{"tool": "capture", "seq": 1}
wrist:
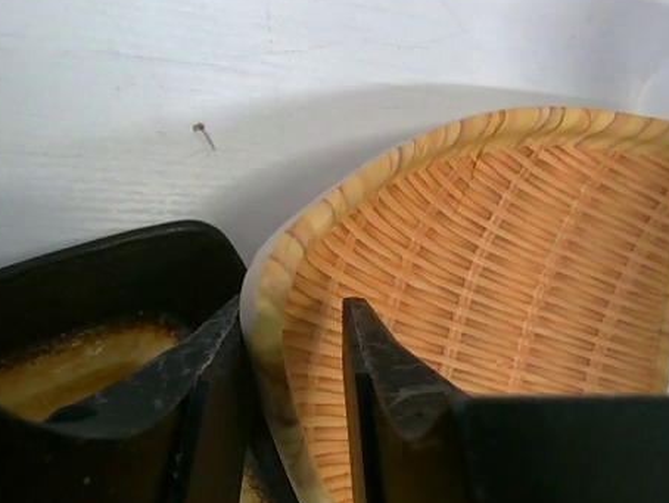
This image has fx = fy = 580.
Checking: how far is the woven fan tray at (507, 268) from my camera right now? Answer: ~0.217 m.
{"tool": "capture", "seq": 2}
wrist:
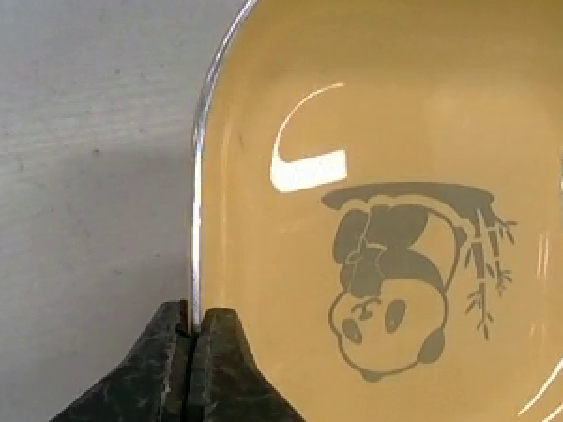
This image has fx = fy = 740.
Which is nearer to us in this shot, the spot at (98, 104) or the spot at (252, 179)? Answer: The spot at (252, 179).
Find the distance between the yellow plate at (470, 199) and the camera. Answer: ~0.190 m.
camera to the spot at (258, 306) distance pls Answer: ~0.168 m.
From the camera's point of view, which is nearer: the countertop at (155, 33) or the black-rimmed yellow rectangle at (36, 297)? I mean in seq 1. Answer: The black-rimmed yellow rectangle.
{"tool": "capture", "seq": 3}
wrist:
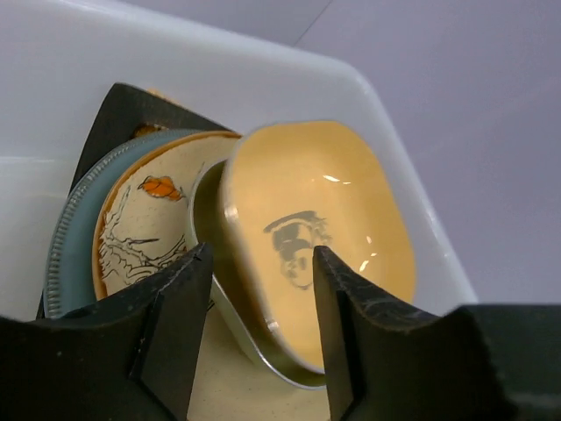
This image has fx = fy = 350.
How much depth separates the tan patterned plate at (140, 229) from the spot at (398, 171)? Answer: ~0.147 m.
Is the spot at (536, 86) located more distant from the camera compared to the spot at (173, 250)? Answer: Yes.
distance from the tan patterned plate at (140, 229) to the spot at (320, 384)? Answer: ~0.127 m.
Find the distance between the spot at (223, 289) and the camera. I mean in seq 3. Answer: ~0.171 m.
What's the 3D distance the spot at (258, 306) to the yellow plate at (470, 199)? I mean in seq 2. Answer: ~0.062 m.
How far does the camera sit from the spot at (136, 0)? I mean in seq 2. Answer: ~0.244 m.
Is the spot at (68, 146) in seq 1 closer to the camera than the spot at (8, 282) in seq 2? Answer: Yes.
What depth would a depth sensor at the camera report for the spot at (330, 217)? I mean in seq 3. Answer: ~0.242 m.
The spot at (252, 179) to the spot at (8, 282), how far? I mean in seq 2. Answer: ~0.095 m.
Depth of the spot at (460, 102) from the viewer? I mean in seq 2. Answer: ~0.188 m.
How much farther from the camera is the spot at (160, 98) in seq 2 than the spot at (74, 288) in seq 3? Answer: 0.090 m.
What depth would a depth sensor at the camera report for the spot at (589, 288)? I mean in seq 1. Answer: ~0.236 m.
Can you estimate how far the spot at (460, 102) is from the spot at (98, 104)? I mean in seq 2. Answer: ~0.113 m.
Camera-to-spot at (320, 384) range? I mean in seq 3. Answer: ~0.182 m.
